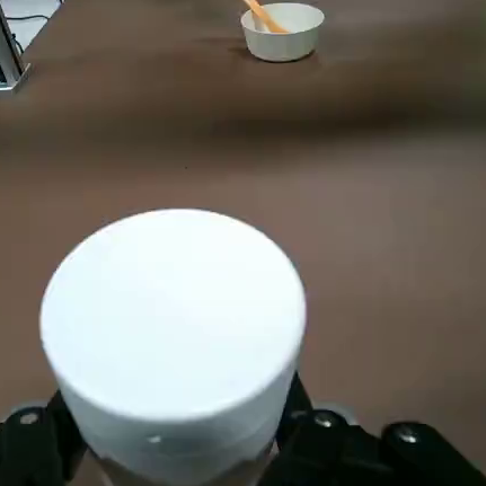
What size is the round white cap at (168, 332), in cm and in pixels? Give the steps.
Physical size ≈ 6.2 cm
Opposite edges: (128, 467), (206, 212)
Apparent size = √((206 − 128)² + (467 − 212)²) = 267 px
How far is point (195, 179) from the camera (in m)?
0.452
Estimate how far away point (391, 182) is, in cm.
42.7
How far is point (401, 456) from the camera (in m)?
0.092
